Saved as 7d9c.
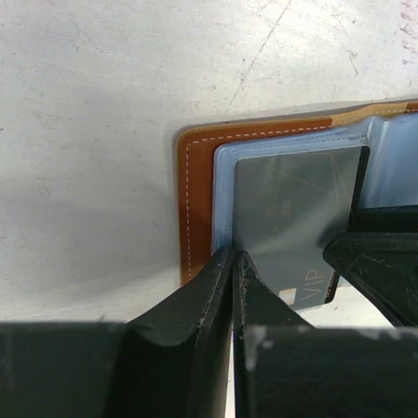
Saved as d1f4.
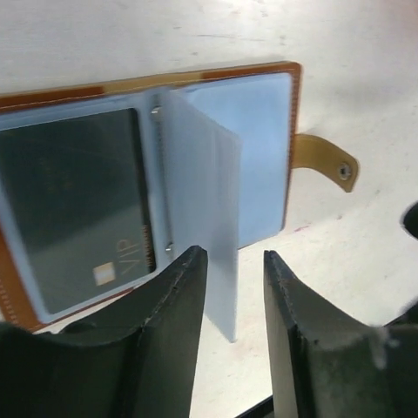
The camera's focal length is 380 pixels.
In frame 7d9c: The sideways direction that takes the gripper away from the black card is left.
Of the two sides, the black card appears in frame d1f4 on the left.
